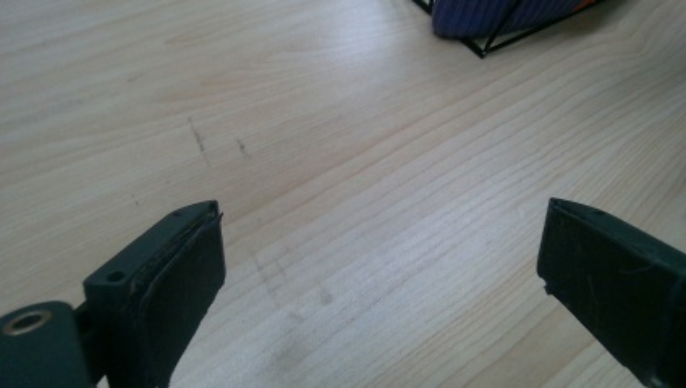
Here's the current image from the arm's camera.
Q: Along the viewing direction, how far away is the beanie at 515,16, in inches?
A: Its depth is about 9.7 in.
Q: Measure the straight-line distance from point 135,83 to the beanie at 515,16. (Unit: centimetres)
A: approx 26.6 cm
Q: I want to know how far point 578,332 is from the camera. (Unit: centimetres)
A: Roughly 15.7 cm from the viewpoint.
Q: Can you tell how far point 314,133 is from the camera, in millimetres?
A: The depth is 214 mm.
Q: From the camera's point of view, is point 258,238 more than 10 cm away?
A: Yes
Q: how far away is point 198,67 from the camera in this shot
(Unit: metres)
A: Looks like 0.243 m.
